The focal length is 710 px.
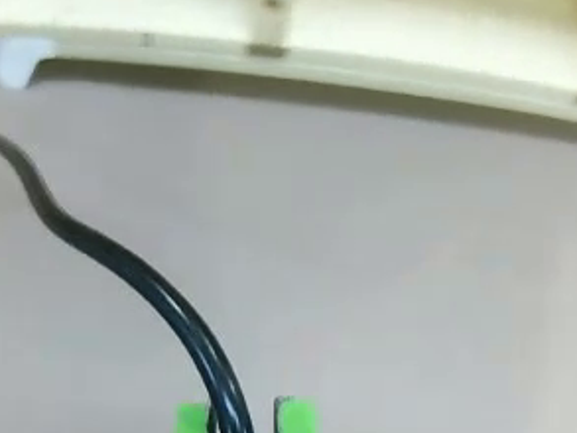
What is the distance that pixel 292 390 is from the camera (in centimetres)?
37.9

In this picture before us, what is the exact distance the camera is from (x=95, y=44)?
36.8cm

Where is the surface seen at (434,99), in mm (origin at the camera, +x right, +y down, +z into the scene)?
(93, -75, 444)

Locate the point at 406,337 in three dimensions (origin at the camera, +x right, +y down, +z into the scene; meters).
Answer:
(0.067, 0.068, 0.396)

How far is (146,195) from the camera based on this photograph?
40.2 cm

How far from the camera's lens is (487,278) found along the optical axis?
0.413m

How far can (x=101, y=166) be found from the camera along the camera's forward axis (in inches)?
15.89

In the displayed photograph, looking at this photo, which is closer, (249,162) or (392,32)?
(392,32)

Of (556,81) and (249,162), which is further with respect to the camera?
(249,162)

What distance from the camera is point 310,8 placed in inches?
14.51

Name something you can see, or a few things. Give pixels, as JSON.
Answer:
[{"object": "cable", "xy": [128, 268]}]

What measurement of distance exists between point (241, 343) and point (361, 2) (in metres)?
0.196

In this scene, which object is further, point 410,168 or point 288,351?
point 410,168

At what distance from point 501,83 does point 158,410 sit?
0.846 ft

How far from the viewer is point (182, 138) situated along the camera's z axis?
0.415 m

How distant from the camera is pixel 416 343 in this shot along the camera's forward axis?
396 millimetres

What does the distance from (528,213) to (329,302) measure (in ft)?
0.460

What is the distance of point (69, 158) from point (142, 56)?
7.6 centimetres
